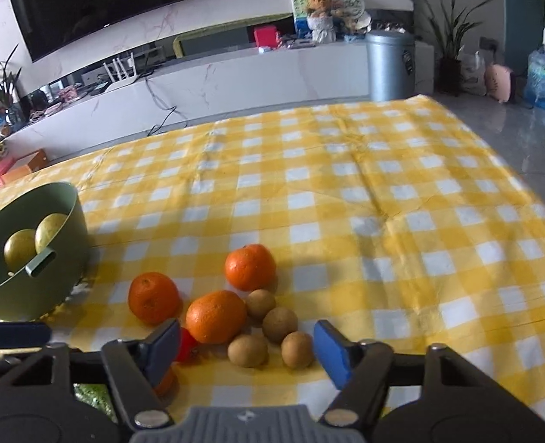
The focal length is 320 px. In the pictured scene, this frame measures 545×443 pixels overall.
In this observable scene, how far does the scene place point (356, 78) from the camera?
162.4cm

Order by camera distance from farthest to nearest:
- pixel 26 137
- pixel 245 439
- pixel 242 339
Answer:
pixel 26 137 > pixel 242 339 > pixel 245 439

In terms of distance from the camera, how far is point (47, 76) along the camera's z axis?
5.470ft

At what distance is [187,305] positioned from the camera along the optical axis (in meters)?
0.277

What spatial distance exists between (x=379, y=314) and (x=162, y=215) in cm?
28.0

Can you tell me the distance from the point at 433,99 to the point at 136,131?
5.721 ft

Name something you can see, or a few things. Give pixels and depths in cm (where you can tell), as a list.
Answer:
- white TV bench (252, 75): 161.2 cm
- metal bin (390, 65): 134.5 cm
- checked tablecloth (382, 200): 35.3 cm
- brown fruits (280, 324): 23.1 cm
- water bottle (544, 78)

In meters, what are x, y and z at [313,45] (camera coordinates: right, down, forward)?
(0.232, -0.948, 1.549)

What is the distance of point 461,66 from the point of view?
1.568 m

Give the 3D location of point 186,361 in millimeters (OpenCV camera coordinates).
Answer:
(-68, 111, 233)

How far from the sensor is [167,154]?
52.2cm

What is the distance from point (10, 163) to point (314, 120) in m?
2.262

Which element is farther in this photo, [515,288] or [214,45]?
[214,45]

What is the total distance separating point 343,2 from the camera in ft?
4.974

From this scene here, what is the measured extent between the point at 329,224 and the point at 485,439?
0.291 meters

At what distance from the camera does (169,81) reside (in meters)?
1.596

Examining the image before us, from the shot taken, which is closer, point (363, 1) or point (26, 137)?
point (363, 1)

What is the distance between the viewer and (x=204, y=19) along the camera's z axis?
1596mm
